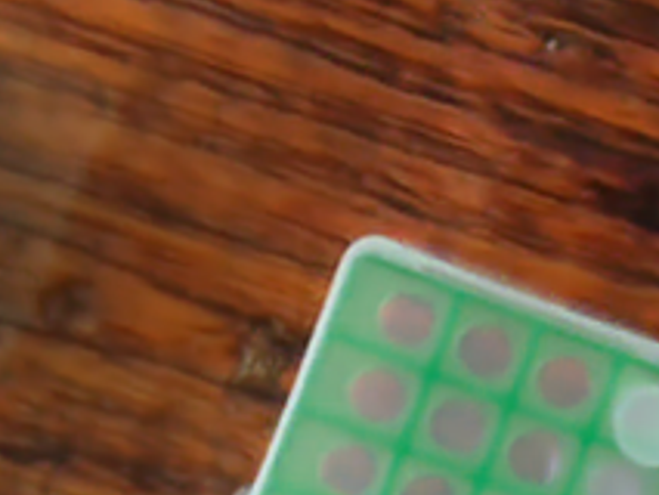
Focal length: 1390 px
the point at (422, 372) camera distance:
0.296m
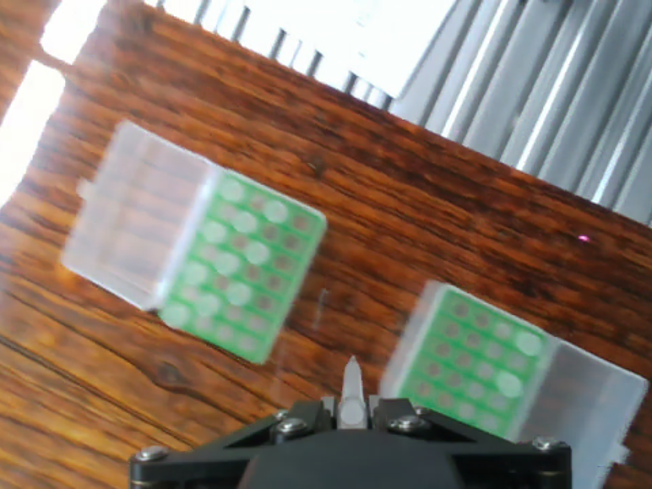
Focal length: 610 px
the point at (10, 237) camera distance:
0.620m
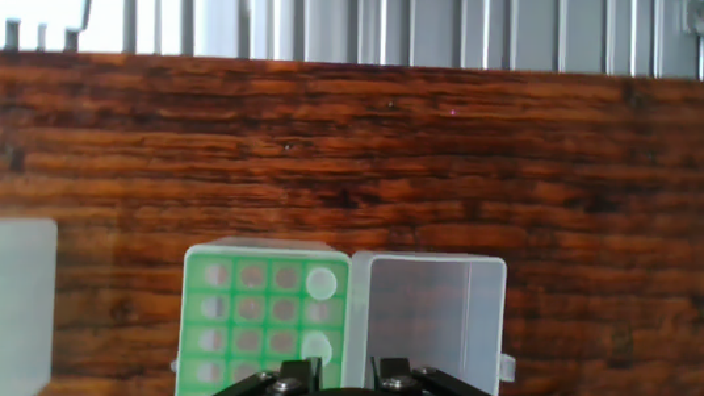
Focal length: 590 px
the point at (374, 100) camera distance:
0.444m
